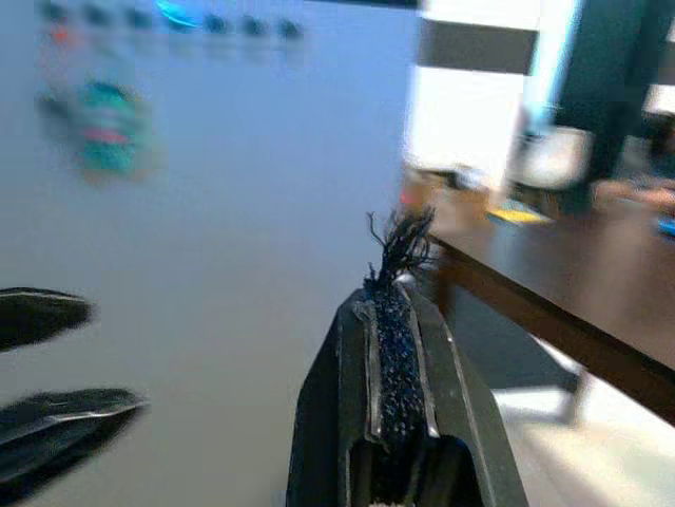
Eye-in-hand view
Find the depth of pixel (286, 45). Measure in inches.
Looks like 18.7 inches.
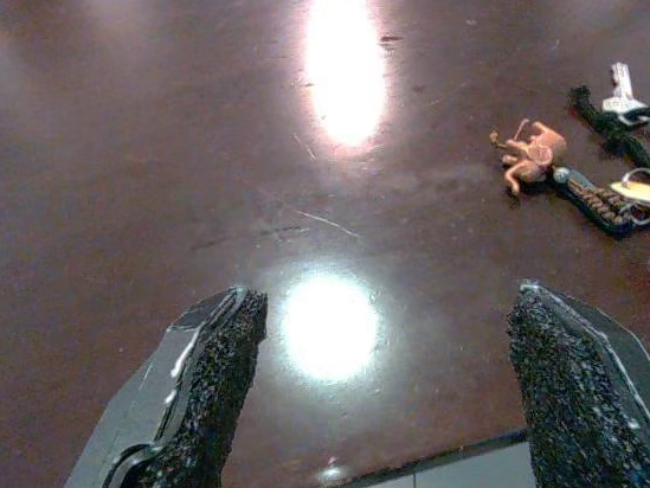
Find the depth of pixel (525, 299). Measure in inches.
Looks like 4.2 inches.
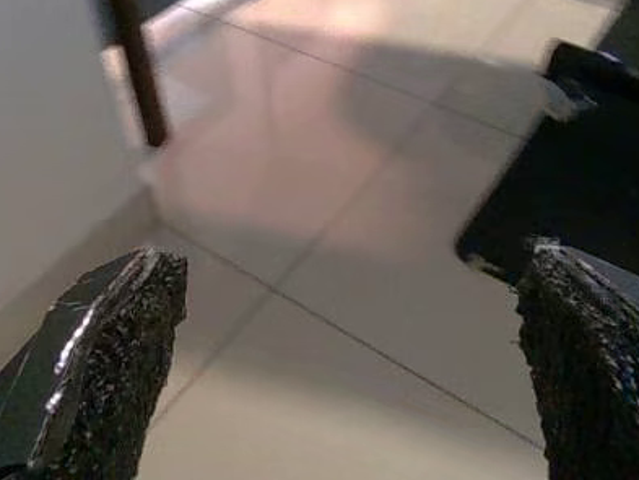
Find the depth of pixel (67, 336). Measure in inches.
Looks like 3.1 inches.
